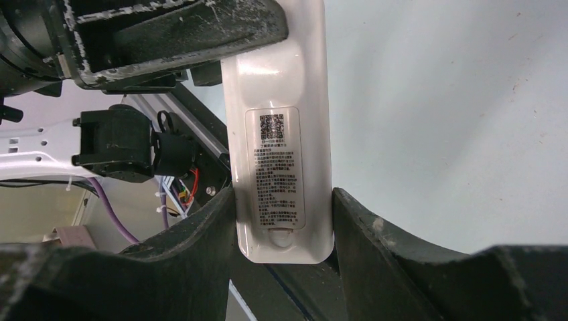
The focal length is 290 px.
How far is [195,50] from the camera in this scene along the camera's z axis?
11.2 centimetres

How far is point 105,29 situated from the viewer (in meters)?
0.11

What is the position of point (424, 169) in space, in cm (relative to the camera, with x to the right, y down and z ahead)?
(12.0, 0.7, 24.7)

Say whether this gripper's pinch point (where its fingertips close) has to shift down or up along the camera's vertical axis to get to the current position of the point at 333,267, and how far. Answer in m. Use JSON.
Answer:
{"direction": "down", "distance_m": 0.089}

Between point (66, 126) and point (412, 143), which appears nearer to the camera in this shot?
point (412, 143)

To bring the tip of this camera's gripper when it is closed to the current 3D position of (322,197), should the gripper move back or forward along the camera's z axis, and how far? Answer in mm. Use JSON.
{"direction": "back", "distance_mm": 19}

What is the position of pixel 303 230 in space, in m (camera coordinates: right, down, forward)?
(0.008, 0.031, 0.130)

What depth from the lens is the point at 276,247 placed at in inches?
5.24

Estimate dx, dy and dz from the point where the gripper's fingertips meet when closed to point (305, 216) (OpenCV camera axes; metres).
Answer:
(0.009, 0.007, -0.020)

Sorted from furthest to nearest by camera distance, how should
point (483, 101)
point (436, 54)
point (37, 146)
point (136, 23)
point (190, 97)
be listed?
1. point (190, 97)
2. point (37, 146)
3. point (436, 54)
4. point (483, 101)
5. point (136, 23)

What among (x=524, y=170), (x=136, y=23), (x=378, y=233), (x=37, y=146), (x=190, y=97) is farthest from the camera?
(x=190, y=97)

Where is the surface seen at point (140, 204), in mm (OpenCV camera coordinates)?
(-274, 80, 540)

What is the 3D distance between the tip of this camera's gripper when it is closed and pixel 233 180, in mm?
29

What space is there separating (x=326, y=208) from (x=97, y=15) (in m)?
0.12

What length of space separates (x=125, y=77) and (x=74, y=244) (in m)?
0.67

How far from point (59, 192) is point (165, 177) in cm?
47.2

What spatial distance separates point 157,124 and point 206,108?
0.14m

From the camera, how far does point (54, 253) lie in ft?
0.12

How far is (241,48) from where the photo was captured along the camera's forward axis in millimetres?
111

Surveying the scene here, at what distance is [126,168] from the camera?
0.34 metres

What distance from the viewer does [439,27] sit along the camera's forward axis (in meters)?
0.25

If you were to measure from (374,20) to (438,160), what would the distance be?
0.16 meters

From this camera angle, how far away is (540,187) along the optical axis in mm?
200

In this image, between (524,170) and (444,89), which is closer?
(524,170)

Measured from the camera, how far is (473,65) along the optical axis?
233 millimetres

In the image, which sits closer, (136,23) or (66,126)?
(136,23)
